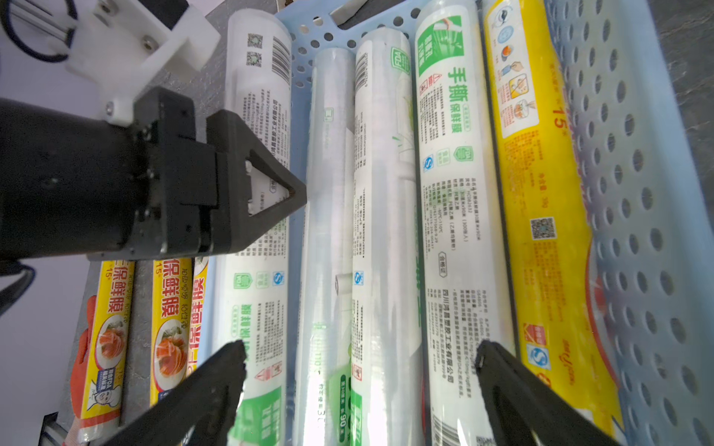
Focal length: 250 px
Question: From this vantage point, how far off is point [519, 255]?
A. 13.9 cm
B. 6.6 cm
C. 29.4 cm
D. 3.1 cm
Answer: A

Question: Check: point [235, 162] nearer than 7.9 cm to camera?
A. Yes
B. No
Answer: B

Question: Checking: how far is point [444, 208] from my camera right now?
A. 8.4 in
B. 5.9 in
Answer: B

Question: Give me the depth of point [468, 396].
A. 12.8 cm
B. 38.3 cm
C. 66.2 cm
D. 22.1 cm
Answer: A

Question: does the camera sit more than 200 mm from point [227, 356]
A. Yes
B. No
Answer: B

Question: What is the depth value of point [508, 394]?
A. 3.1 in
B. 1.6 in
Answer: A

